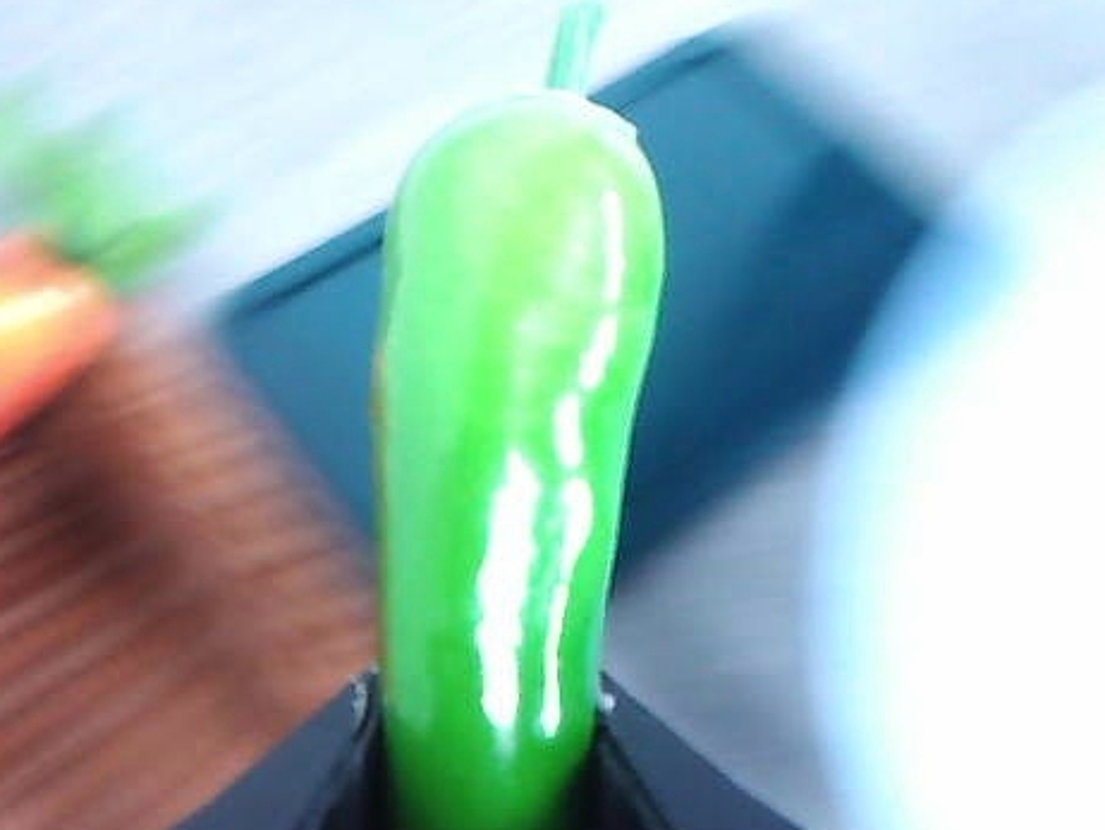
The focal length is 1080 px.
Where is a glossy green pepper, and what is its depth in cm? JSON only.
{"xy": [524, 242], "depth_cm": 9.4}
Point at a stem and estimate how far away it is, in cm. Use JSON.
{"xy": [568, 46], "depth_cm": 14.7}
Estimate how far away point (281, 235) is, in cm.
40.7
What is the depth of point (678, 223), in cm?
41.7
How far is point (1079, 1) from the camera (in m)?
0.493
